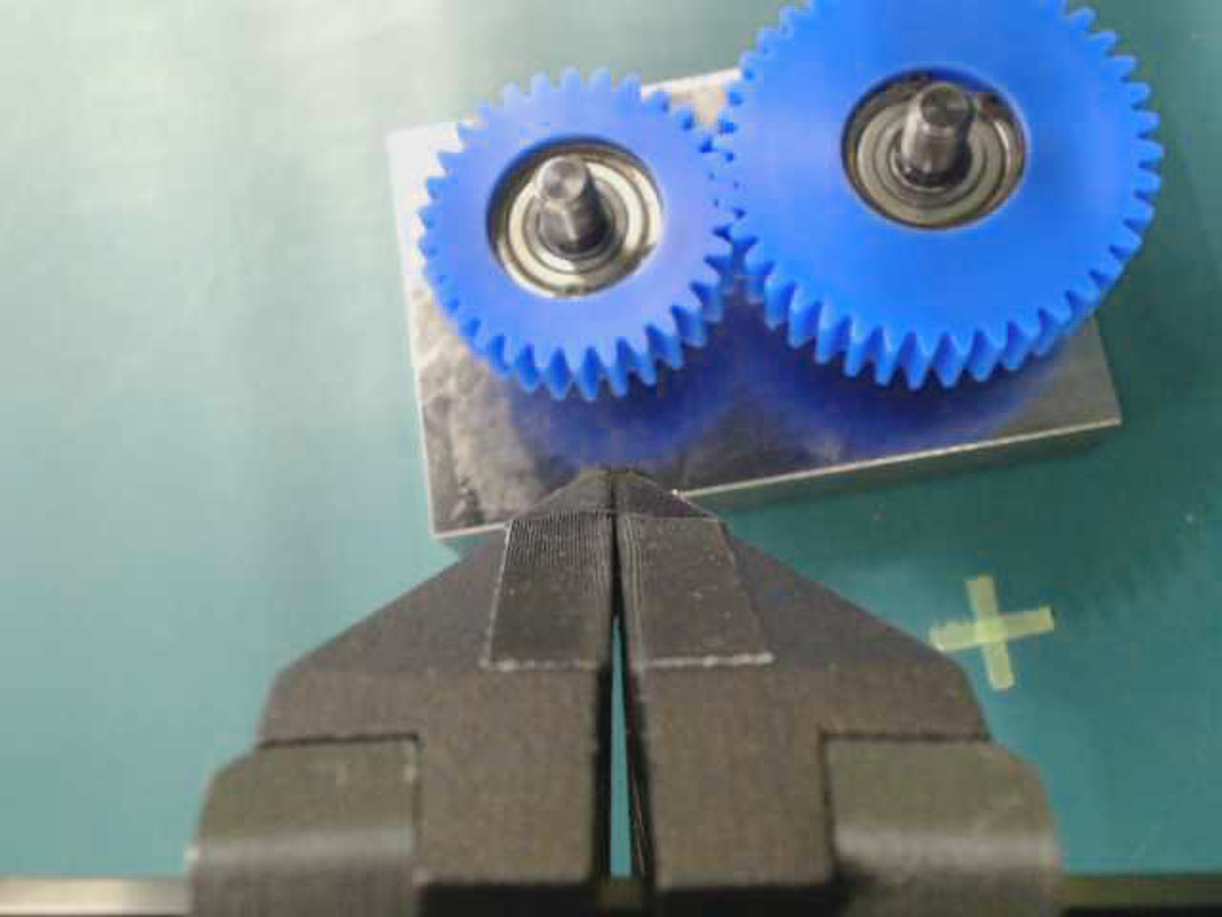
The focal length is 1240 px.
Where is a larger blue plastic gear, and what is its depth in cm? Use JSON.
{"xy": [974, 297], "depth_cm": 22.6}
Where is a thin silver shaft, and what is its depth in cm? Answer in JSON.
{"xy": [575, 220], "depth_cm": 23.0}
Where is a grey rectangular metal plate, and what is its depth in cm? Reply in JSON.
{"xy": [753, 425], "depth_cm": 26.6}
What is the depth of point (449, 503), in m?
0.27
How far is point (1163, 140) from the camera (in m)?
0.29
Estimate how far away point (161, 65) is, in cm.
33.5
